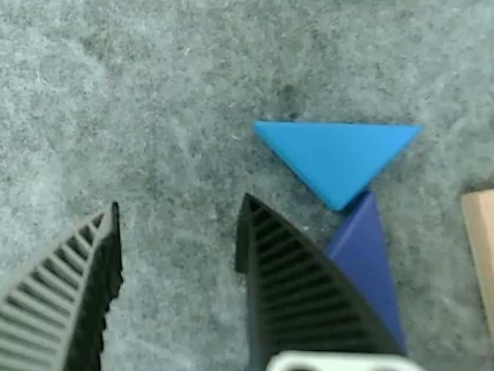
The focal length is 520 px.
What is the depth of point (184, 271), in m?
0.151
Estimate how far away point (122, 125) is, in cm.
15.7
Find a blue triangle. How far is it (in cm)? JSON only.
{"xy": [337, 158], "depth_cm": 14.8}
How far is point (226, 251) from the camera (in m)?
0.152
